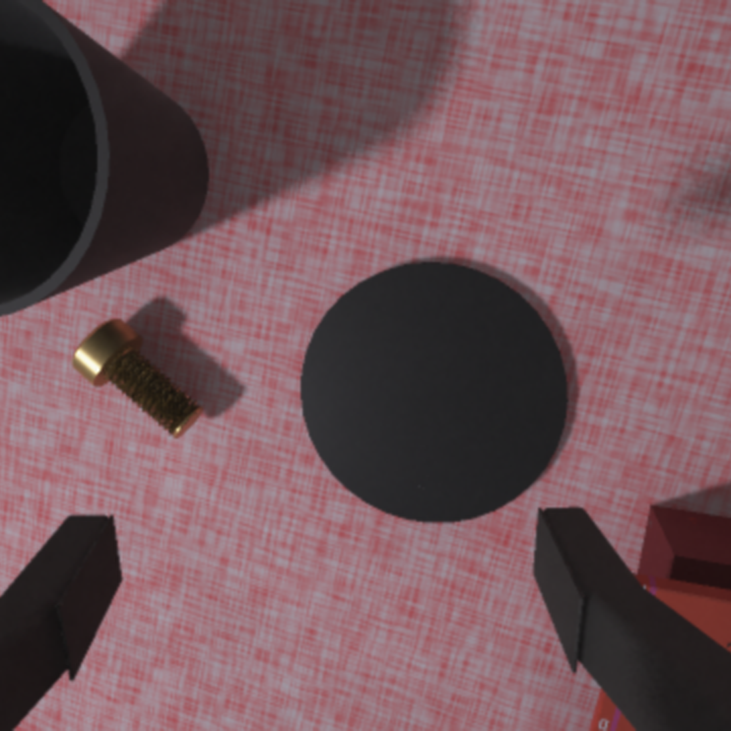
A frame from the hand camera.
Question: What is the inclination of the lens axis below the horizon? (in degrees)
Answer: Approx. 74 deg.

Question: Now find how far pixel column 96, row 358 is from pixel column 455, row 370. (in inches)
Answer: Approx. 4.9 in.

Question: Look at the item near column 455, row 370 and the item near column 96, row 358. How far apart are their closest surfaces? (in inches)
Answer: Approx. 1.4 in.

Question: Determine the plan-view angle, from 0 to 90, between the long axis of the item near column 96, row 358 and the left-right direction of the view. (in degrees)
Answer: Approx. 39 deg.

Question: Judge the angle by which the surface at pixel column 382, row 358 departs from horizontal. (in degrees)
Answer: Approx. 0 deg.

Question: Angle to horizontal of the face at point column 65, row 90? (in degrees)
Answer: Approx. 81 deg.

